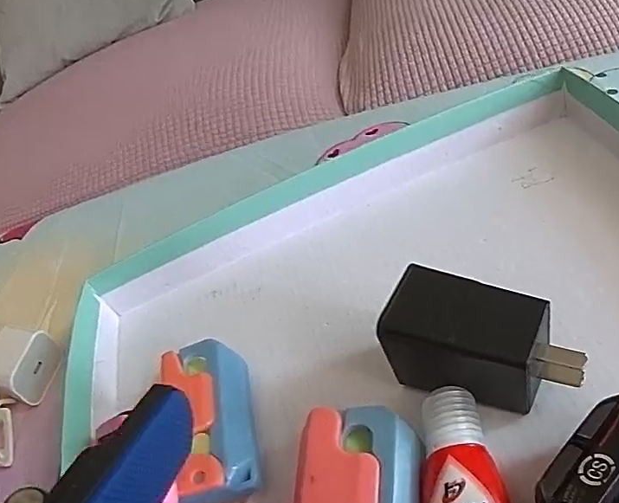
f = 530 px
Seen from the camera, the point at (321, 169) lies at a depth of 26.7 cm.
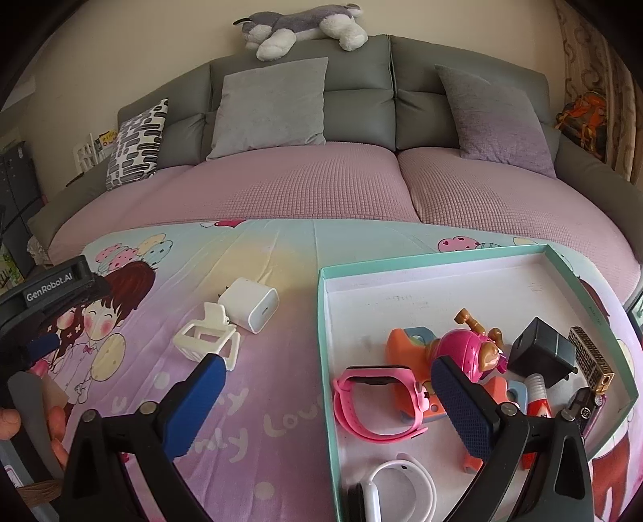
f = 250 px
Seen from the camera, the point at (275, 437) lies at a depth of 14.6 cm.
